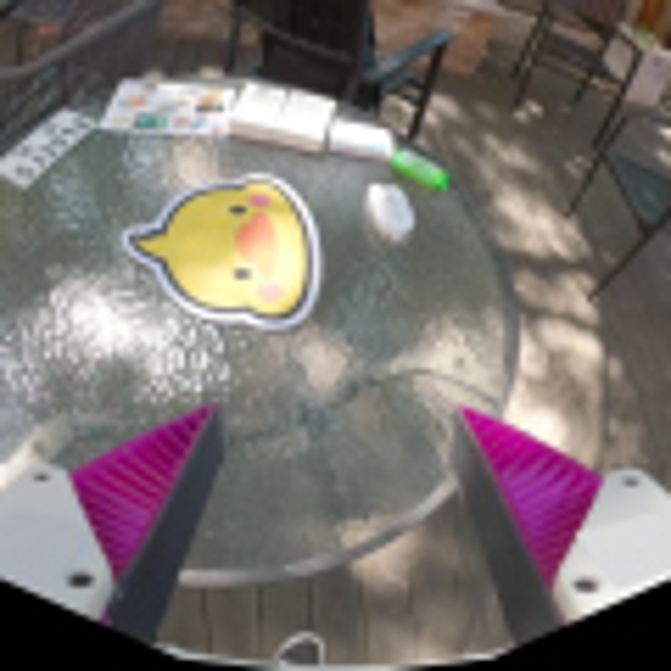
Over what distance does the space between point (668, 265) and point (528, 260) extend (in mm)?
841

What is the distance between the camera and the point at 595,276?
177.5cm

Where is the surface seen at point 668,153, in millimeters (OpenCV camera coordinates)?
(2243, -1083, 2541)

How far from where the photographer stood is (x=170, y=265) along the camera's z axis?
1.796ft

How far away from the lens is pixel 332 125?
0.729m

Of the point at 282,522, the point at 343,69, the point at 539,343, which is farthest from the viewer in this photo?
the point at 539,343

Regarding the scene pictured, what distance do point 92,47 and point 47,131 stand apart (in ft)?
0.984

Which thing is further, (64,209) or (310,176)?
(310,176)

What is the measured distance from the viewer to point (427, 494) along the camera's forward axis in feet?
1.523

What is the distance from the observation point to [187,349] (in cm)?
50.0

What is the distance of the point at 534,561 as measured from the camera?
8.5 centimetres

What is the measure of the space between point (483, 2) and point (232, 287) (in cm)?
254.3

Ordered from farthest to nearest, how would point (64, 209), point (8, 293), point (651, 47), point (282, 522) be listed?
1. point (651, 47)
2. point (64, 209)
3. point (8, 293)
4. point (282, 522)

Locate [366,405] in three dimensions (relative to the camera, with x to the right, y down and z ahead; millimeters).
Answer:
(32, 74, 507)

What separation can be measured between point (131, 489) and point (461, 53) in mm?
2874

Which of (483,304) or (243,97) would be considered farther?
(243,97)

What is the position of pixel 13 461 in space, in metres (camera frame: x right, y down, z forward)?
(-0.306, 0.140, 0.387)

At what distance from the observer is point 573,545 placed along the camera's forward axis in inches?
3.36

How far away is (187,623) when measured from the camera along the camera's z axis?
92.9 cm

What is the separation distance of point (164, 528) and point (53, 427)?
39.4cm

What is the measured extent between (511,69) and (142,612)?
3.327 metres

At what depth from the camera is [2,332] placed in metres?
0.451

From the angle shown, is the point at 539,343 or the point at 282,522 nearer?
the point at 282,522
